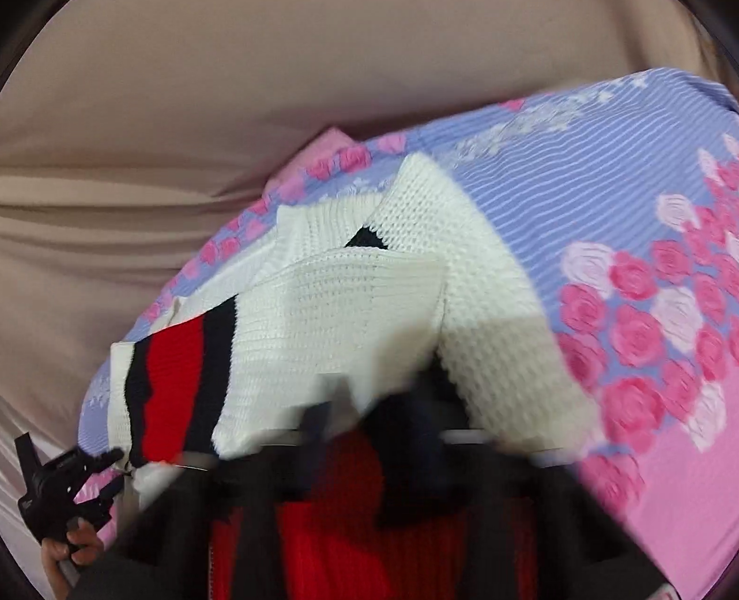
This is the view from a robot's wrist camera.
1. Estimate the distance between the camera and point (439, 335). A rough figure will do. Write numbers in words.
Thirteen centimetres.
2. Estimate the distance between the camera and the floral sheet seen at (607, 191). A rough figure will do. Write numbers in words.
Sixteen centimetres.
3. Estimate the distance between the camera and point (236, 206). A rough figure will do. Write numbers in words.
Thirty-five centimetres.
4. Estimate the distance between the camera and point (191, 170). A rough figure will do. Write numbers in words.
Twenty-seven centimetres.
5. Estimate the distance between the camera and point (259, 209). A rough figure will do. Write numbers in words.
Thirty-four centimetres.
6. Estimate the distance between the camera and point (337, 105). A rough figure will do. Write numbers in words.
Twenty-five centimetres.
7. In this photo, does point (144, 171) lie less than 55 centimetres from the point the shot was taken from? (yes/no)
Yes.
